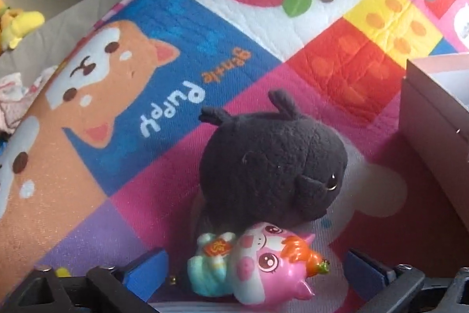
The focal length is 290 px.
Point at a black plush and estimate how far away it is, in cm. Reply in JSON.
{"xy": [275, 168], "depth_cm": 15.0}
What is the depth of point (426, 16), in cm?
27.4
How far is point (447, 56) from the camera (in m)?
0.181
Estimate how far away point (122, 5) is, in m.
0.285
